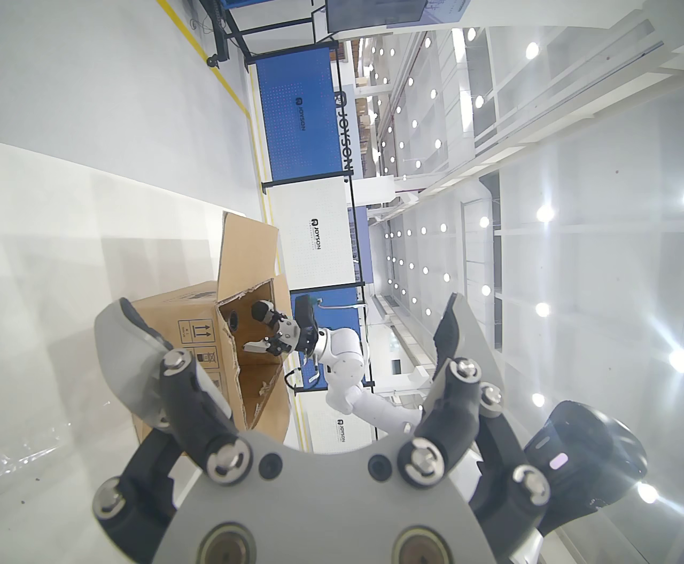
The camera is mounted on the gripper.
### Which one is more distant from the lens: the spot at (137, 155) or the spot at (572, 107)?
The spot at (572, 107).

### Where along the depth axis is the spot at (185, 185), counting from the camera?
About 5.2 ft.

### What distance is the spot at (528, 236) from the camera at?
About 13.0 ft.

